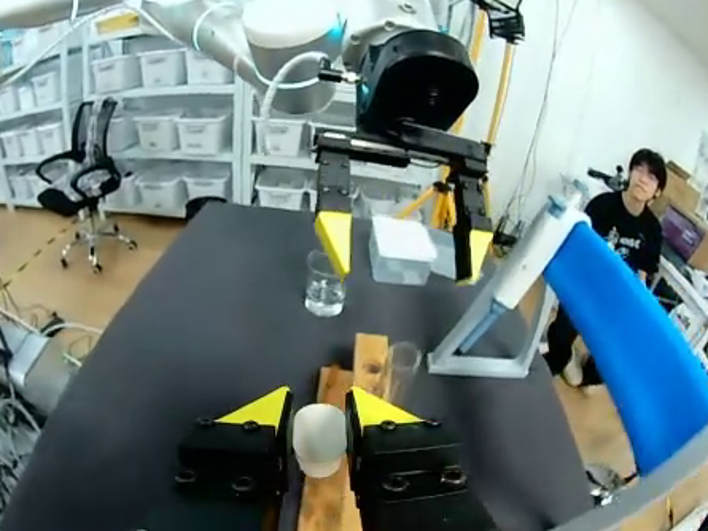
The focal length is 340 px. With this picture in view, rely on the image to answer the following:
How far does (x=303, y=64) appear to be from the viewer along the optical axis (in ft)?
1.011

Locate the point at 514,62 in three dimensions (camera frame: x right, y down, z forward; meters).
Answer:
(1.187, -1.438, 1.886)

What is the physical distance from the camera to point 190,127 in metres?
1.632

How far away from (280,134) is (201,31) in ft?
4.676

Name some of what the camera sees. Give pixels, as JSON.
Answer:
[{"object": "white stopper", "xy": [320, 441]}, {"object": "tube", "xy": [401, 372]}]

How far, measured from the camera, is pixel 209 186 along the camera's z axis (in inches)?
75.97

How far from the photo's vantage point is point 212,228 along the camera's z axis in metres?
0.670

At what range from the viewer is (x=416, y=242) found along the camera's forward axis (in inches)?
23.89

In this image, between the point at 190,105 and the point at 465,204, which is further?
the point at 190,105

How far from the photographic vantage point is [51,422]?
0.245m

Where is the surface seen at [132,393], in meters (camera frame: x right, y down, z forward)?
(-0.266, 0.157, 0.322)

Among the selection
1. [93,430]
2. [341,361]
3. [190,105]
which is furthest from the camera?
[190,105]

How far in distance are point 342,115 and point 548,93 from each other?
159.6 centimetres

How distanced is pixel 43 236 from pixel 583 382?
3.631 m

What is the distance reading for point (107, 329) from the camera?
38.8cm

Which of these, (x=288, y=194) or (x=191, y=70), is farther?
(x=288, y=194)

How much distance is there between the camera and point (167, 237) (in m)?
1.948

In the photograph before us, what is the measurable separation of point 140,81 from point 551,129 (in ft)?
9.663
